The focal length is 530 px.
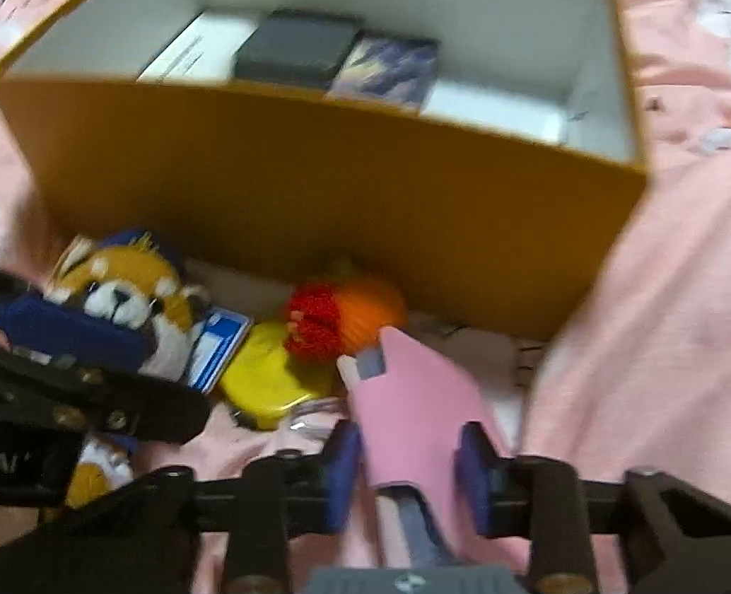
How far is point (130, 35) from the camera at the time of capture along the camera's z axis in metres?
0.299

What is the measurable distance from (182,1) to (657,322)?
0.376 m

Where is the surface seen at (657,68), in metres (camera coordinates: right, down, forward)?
(0.225, -0.183, 0.344)

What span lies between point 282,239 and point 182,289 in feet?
0.171

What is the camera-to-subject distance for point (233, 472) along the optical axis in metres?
0.221

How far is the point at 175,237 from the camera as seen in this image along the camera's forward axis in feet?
0.884

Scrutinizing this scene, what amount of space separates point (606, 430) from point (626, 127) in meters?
0.123

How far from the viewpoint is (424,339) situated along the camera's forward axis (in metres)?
0.260

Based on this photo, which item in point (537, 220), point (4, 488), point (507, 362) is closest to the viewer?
point (4, 488)

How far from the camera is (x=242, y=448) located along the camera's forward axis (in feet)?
0.736

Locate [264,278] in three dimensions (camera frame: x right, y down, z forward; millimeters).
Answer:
(-53, -10, 275)

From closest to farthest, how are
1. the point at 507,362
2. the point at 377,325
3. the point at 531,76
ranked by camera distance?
the point at 377,325, the point at 507,362, the point at 531,76

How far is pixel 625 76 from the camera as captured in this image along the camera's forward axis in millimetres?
206

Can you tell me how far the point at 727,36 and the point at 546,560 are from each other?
0.569 meters

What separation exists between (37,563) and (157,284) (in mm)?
171

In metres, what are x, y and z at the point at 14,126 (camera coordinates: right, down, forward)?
(-0.185, -0.089, 0.222)

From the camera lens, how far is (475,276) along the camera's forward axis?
0.232m

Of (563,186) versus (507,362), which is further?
(507,362)

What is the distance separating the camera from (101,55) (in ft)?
0.910

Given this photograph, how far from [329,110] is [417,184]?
0.145 ft

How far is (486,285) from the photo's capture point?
0.235 metres

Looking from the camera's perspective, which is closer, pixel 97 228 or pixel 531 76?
pixel 97 228

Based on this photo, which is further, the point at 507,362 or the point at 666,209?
the point at 507,362
